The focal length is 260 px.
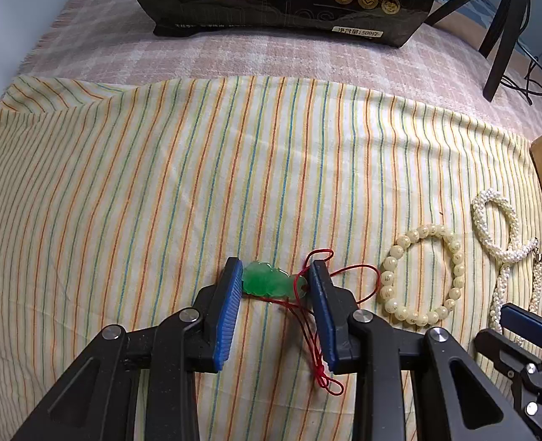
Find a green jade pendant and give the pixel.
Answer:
[265,282]

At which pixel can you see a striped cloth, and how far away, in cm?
[172,196], 12.6 cm

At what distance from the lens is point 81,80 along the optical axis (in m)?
0.14

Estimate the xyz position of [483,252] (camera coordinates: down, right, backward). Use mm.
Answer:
(25, 142, -131)

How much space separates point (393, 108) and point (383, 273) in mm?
110

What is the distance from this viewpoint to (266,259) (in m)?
0.12

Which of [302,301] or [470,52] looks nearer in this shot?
[302,301]

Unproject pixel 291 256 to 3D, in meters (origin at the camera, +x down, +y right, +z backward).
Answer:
(0.017, 0.010, -0.125)

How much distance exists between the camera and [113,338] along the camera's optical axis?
65 millimetres

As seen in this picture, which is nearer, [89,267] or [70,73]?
[89,267]

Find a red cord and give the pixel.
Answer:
[317, 350]

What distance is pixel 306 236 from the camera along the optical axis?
12.7 centimetres

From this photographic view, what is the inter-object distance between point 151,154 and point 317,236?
10.0 cm

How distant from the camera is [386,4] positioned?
0.441 ft

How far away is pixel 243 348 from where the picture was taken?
111 mm

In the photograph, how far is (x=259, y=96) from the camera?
145 mm

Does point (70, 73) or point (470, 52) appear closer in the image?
point (70, 73)

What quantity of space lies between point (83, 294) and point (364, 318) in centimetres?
13.3

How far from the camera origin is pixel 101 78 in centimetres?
14.6

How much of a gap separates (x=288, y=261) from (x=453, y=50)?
11.76 inches
